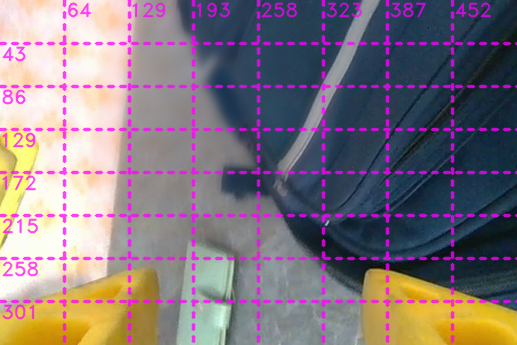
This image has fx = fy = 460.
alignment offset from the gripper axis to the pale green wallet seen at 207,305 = left by 2.0 inches, down by 10.7 inches
